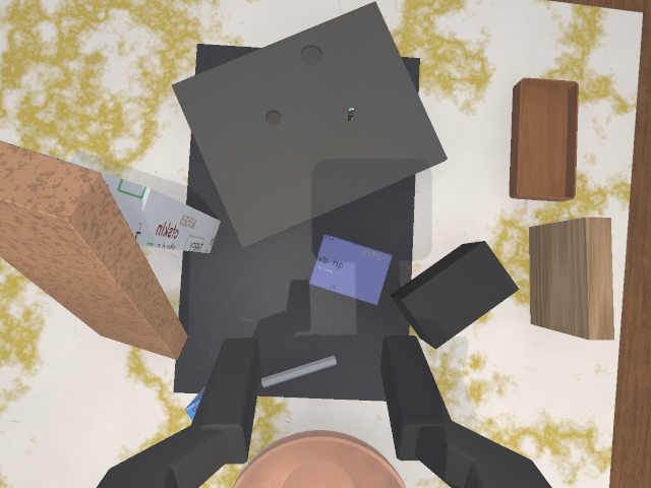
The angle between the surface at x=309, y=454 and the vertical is 62 degrees.
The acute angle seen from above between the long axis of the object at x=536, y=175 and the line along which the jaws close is 86 degrees.
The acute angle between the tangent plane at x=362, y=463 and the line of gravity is 54 degrees.
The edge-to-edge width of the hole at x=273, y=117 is 15 mm.
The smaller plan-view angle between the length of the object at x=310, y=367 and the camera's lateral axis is 17 degrees.
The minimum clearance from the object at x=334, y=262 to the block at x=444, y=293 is 15 mm.
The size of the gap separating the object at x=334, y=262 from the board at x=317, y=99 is 20 mm.
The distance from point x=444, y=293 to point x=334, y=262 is 98 mm.
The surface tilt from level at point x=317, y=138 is 0 degrees.
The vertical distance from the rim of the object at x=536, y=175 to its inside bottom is 14 mm.
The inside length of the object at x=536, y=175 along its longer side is 114 mm.
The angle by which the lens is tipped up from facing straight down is 3 degrees.
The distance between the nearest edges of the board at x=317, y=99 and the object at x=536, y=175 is 66 mm.
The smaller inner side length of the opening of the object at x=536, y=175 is 55 mm.
